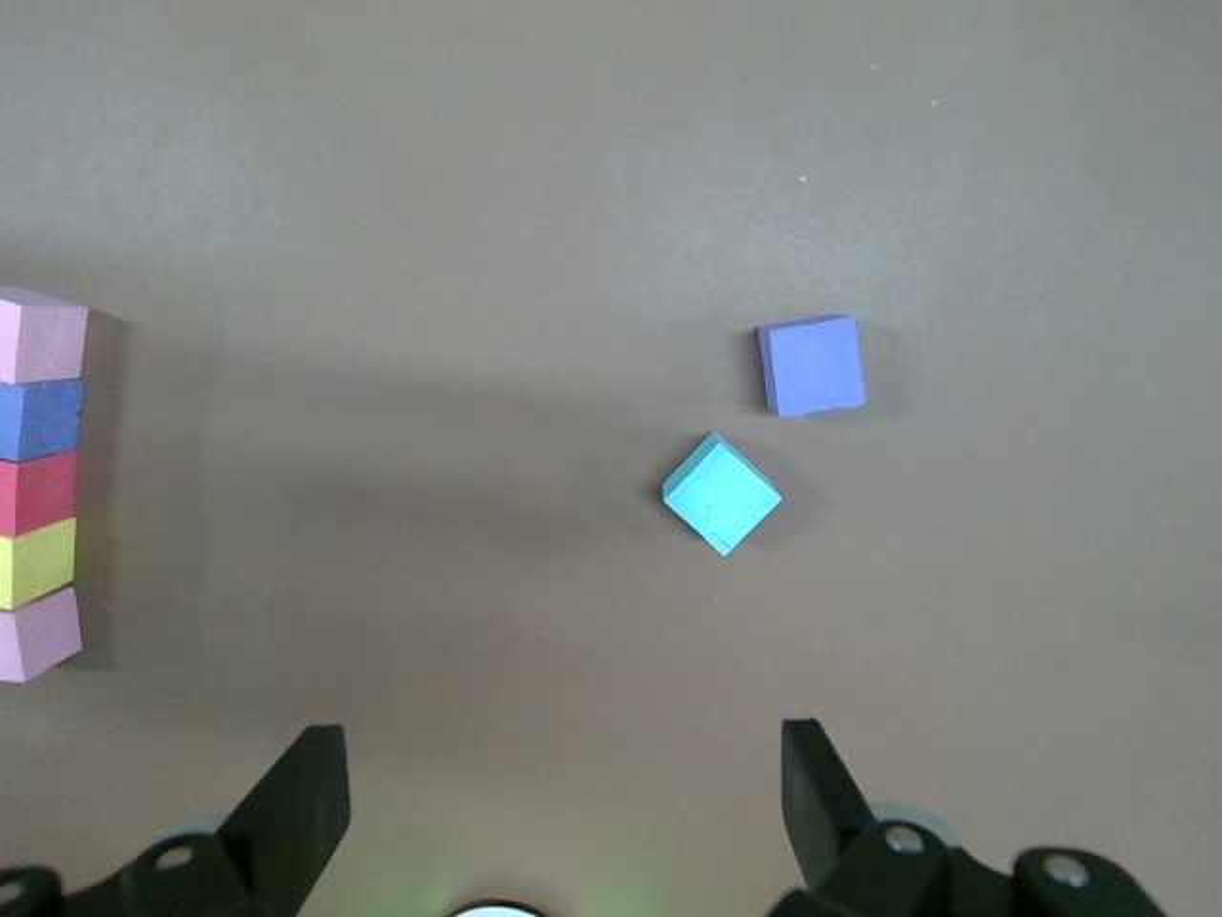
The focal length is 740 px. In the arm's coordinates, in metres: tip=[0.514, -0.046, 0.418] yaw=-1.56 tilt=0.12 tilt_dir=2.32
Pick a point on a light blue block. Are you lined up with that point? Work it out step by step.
Light blue block: pixel (715, 491)
Going straight down, the gripper lands at: (642, 433)
Error right in the picture ≈ 0.054 m
Error up in the picture ≈ -0.034 m
Picture right, in the arm's axes = (cos(yaw), sin(yaw)) = (cos(-1.56), sin(-1.56)) = (0.011, -1.000)
Picture up, in the arm's axes = (-sin(yaw), cos(yaw)) = (1.000, 0.011)
Move = error right × picture right + error up × picture up = 0.054 × (0.011, -1.000) + (-0.034) × (1.000, 0.011) = (-0.033, -0.054) m
Goal = tip + move = (0.514, -0.046) + (-0.033, -0.054) = (0.481, -0.100) m
Length of the move = √((-0.033)² + (-0.054)²) = 0.063 m
Lined up (within 0.02 m)? 0.063 ≥ 0.02, so no
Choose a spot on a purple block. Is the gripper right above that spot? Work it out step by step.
Purple block: pixel (812, 354)
Going straight down, the gripper lands at: (642, 433)
Error right in the picture ≈ 0.118 m
Error up in the picture ≈ 0.063 m
Picture right, in the arm's axes = (cos(yaw), sin(yaw)) = (cos(-1.56), sin(-1.56)) = (0.011, -1.000)
Picture up, in the arm's axes = (-sin(yaw), cos(yaw)) = (1.000, 0.011)
Move = error right × picture right + error up × picture up = 0.118 × (0.011, -1.000) + 0.063 × (1.000, 0.011) = (0.064, -0.117) m
Goal = tip + move = (0.514, -0.046) + (0.064, -0.117) = (0.578, -0.163) m
Length of the move = √(0.064² + (-0.117)²) = 0.133 m
Lined up (within 0.02 m)? 0.133 ≥ 0.02, so no
